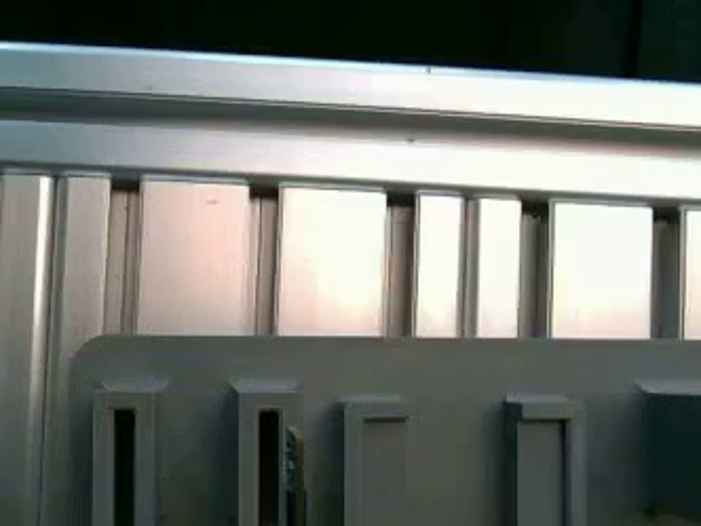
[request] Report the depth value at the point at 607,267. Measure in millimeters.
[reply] 254mm
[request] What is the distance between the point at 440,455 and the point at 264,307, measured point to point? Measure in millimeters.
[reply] 64mm
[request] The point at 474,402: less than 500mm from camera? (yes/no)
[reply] yes
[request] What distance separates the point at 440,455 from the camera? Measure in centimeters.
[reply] 23.3cm
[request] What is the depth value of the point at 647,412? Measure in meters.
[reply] 0.244m
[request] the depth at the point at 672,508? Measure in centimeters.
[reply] 23.3cm
